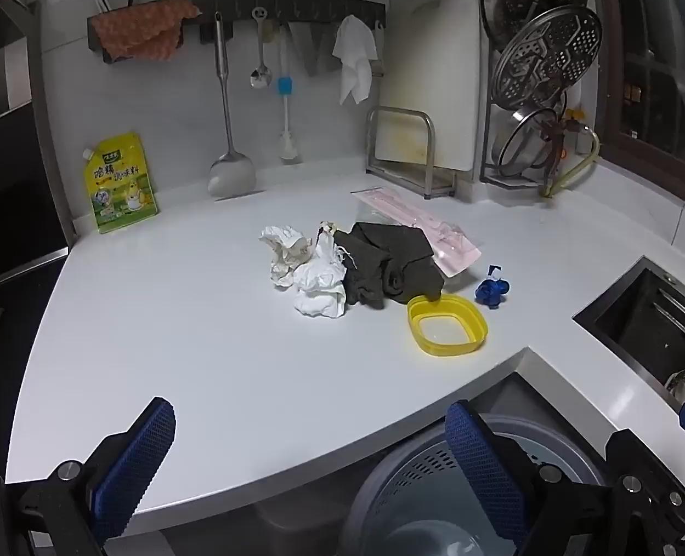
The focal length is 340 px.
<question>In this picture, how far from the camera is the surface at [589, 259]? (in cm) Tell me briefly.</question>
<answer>Somewhere near 46.3 centimeters.</answer>
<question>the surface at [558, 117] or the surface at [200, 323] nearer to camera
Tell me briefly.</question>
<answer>Going with the surface at [200, 323].</answer>
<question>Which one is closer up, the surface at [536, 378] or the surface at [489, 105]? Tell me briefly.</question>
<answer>The surface at [536, 378] is the nearer one.</answer>
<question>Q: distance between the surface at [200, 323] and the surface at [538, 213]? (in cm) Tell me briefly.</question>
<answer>66.6 centimeters</answer>
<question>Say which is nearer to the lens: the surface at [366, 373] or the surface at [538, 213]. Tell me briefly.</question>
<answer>The surface at [366, 373] is closer.</answer>
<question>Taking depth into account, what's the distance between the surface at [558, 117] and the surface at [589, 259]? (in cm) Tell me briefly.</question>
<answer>About 28.4 centimeters.</answer>
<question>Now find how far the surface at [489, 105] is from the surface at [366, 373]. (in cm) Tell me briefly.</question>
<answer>56.1 centimeters</answer>
